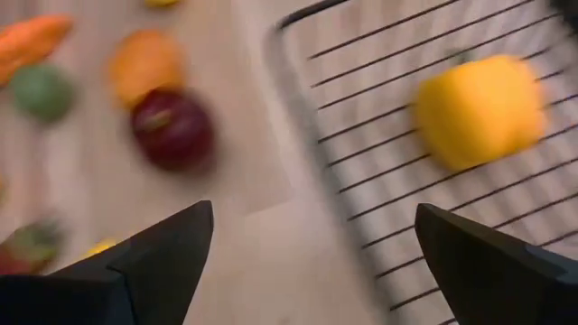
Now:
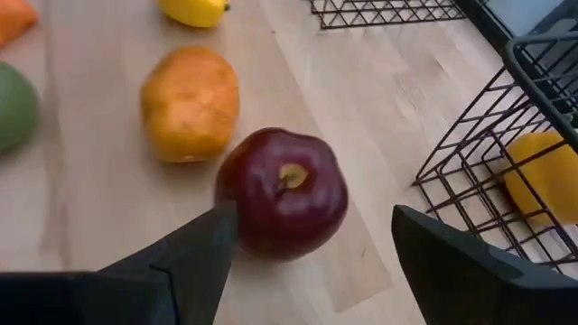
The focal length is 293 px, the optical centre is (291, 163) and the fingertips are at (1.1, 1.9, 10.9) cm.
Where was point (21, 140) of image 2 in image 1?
[61, 112]
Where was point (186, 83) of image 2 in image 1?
[129, 60]
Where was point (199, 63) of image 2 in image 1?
[139, 43]
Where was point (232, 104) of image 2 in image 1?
[166, 68]
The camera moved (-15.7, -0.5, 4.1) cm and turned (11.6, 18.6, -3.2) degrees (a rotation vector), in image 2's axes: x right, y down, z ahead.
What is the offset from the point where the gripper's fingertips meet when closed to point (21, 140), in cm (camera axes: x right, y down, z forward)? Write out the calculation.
Match in image 1: (61, 112)
Lens distortion: small
Without the rotation = (61, 112) rotated by (-11.6, -18.6, 3.2) degrees = (-141, 143)
Disparity in x = -141 − 21 = -162 px
Pixels from centre = -141 − 291 = -432 px
Depth = (focal length × move right − pixels from centre × move ahead) / disparity = (293 × (-15.7) − (-432) × 4.1) / (-162) = (-4600.1 − (-1771.2)) / (-162) = -2828.9 / (-162) = 17.5 cm
Right of the camera ≈ -16.4 cm
Down from the camera ≈ -1.4 cm
Offset = (right, down, depth) − fingertips = (-16.4, -1.4, 17.5) − (1.1, 1.9, 10.9) = (-17.5, -3.3, 6.6) cm
Between the fingers? no
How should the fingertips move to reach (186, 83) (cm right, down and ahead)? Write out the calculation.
Match in image 1: (129, 60)
Lens distortion: small
Without the rotation = (129, 60) rotated by (-11.6, -18.6, 3.2) degrees = (-5, 91)
Disparity in x = -5 − 186 = -191 px
Pixels from centre = -5 − 291 = -296 px
Depth = (focal length × move right − pixels from centre × move ahead) / disparity = (293 × (-15.7) − (-296) × 4.1) / (-191) = (-4600.1 − (-1213.6)) / (-191) = -3386.5 / (-191) = 17.7 cm
Right of the camera = (x − centre x) × depth / focal length = (186 − 291) × 17.7 / 293 = -6.3 cm
Down from the camera = (y − centre y) × depth / focal length = (83 − 163) × 17.7 / 293 = -4.8 cm
Offset = (right, down, depth) − fingertips = (-6.3, -4.8, 17.7) − (1.1, 1.9, 10.9) = (-7.4, -6.7, 6.8) cm
Between the fingers? no
